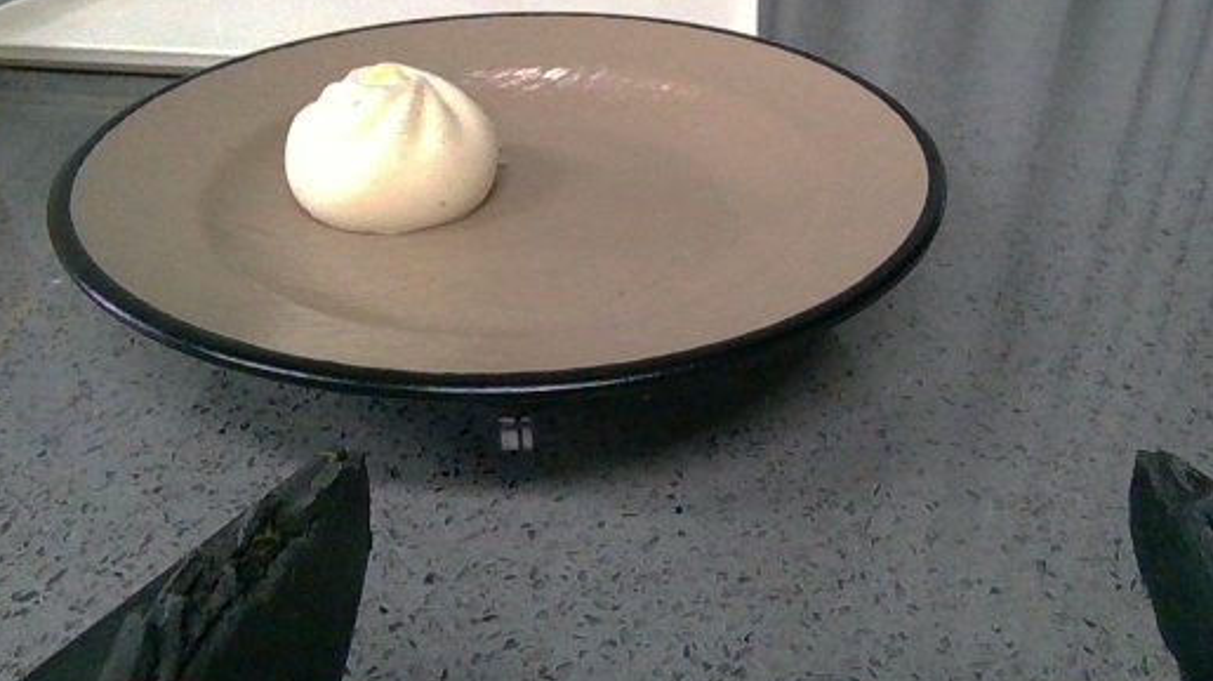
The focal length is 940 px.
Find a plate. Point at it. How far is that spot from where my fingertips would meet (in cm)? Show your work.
Where the fingertips would meet: pixel (726, 477), depth ≈ 10.0 cm
Plate: pixel (712, 194), depth ≈ 28.0 cm
Ahead = object depth - fingertip depth = 28.0 - 10.0 = 18.0 cm
Right of the fingertips ≈ 1.0 cm
Down from the fingertips ≈ -4.4 cm
Total distance = sqrt(ahead^2 + right^2 + down^2) = sqrt(18.0^2 + 1.0^2 + (-4.4)^2) = 18.6 cm
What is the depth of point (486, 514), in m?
0.198
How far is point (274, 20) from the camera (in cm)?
51.5
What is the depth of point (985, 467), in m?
0.214
